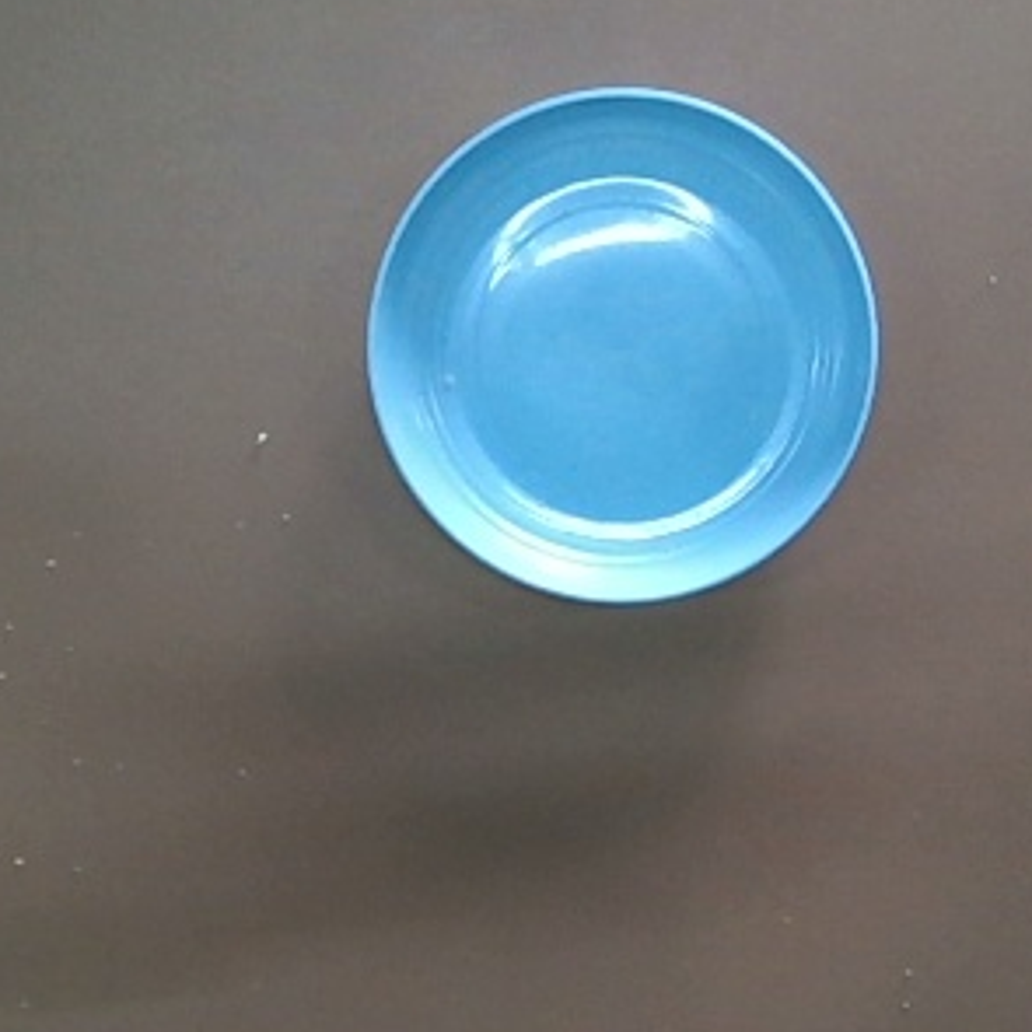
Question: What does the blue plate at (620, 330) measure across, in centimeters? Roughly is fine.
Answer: approx. 20 cm

